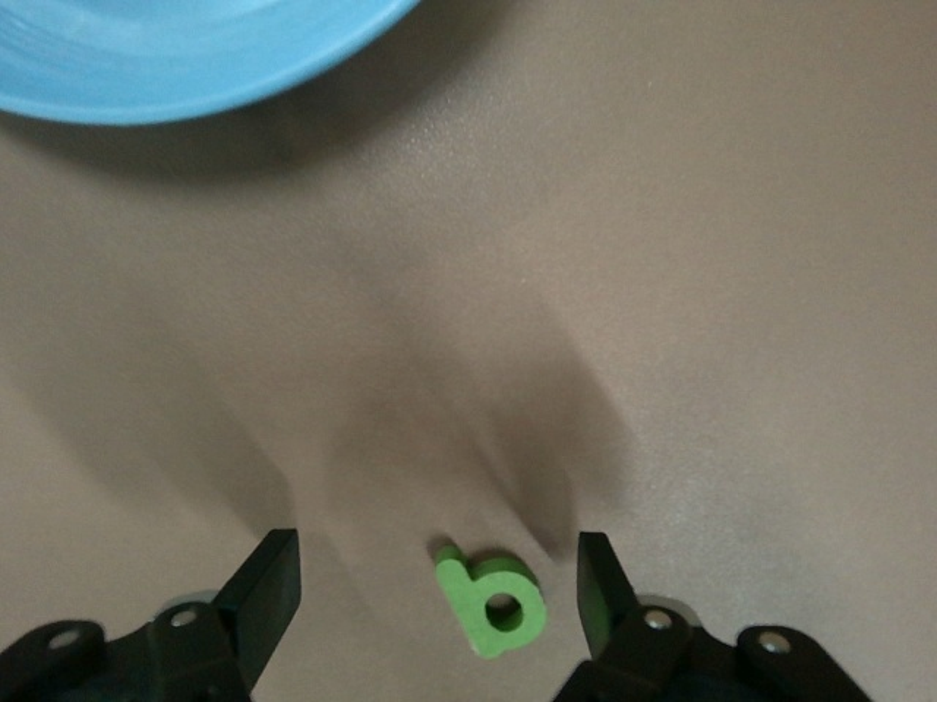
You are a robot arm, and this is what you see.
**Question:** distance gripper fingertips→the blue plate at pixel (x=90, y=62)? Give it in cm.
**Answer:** About 15.6 cm from the blue plate at pixel (x=90, y=62).

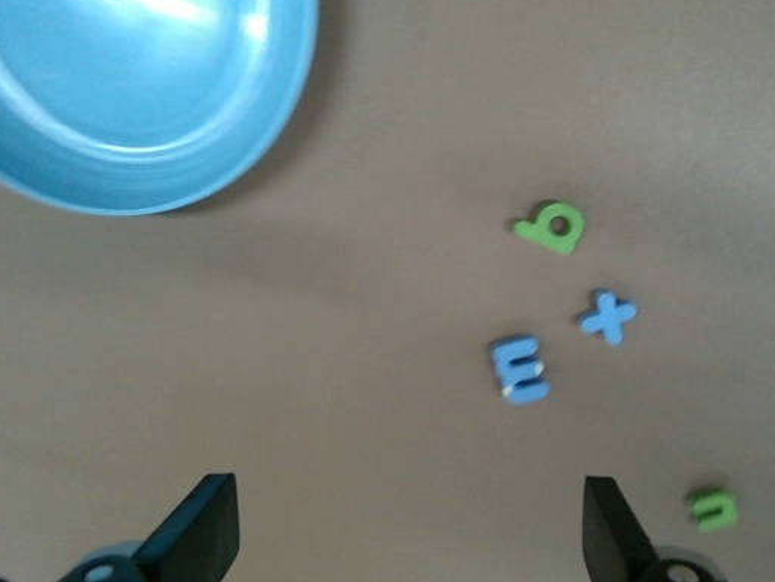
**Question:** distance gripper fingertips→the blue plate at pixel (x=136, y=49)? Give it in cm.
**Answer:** About 24.7 cm from the blue plate at pixel (x=136, y=49).

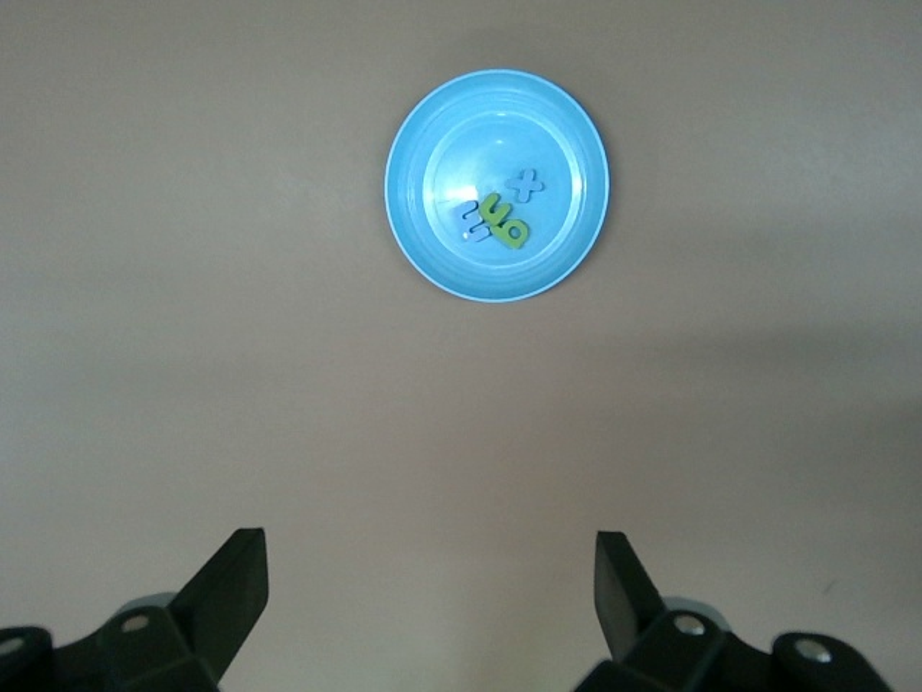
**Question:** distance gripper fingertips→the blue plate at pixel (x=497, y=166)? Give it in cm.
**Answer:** About 41.7 cm from the blue plate at pixel (x=497, y=166).

